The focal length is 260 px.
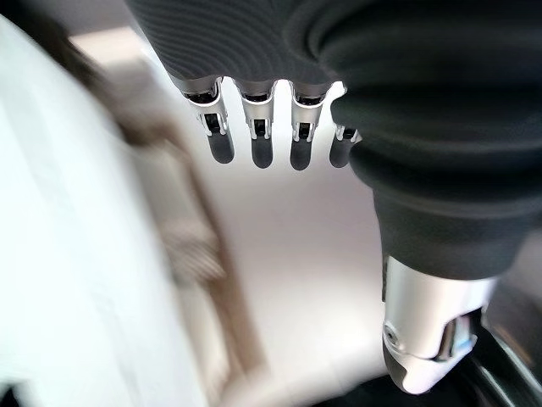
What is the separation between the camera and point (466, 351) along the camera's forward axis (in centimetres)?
8.2

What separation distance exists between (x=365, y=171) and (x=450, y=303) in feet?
0.156

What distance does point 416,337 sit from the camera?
0.287 ft

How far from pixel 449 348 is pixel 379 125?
73 millimetres

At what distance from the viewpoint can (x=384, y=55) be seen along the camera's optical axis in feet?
0.158

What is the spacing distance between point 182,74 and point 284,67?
0.033 metres

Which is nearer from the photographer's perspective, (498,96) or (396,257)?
(498,96)

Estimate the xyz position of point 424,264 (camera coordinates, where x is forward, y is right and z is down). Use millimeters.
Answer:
(77, 42, 13)

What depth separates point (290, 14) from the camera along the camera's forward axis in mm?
70

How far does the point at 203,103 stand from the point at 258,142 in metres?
0.063

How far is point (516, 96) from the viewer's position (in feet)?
0.139

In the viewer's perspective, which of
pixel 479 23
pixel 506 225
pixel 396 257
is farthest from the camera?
pixel 396 257

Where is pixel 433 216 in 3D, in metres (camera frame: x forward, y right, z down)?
(0.065, 0.038, -0.001)

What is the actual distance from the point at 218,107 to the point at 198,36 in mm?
42

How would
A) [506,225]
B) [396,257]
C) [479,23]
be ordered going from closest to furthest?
1. [479,23]
2. [506,225]
3. [396,257]

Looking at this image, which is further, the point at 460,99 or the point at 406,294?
the point at 406,294

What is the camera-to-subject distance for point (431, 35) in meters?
0.042

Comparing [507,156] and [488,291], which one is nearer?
[507,156]

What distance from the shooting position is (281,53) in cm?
6.7

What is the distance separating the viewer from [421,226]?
0.069 meters

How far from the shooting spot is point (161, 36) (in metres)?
0.071

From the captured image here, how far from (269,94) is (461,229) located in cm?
10.2

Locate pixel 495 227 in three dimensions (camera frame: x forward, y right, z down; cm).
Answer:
(6.0, 5.0, 0.2)
